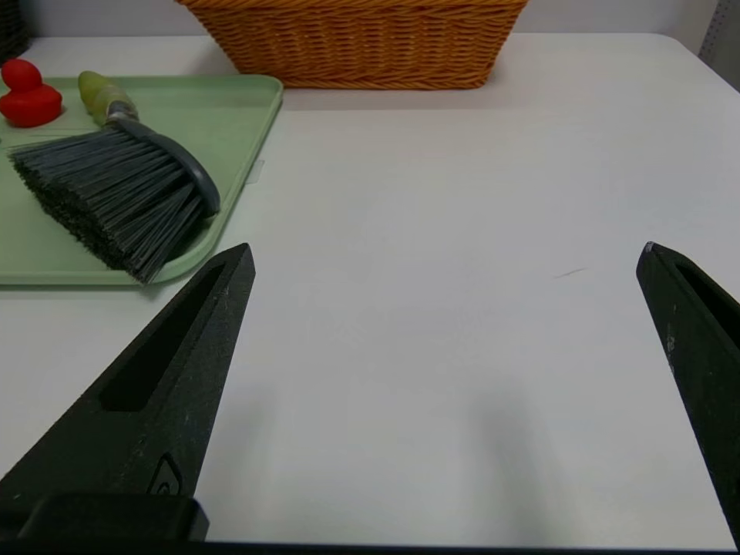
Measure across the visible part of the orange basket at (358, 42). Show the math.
True size ≈ 24.0 cm
Opposite edges: (219, 45), (502, 45)
Size in the image = 502 − 219 = 283 px
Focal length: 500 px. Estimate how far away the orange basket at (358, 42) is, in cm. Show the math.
Depth = focal length × true size / size in the image = 500 × 24.0 / 283 = 42.4 cm
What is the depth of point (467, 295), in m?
0.260
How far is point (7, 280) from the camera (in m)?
0.264
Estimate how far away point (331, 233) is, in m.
0.300
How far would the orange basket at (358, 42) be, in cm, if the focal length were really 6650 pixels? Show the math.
Depth = focal length × true size / size in the image = 6650 × 24.0 / 283 = 564.0 cm
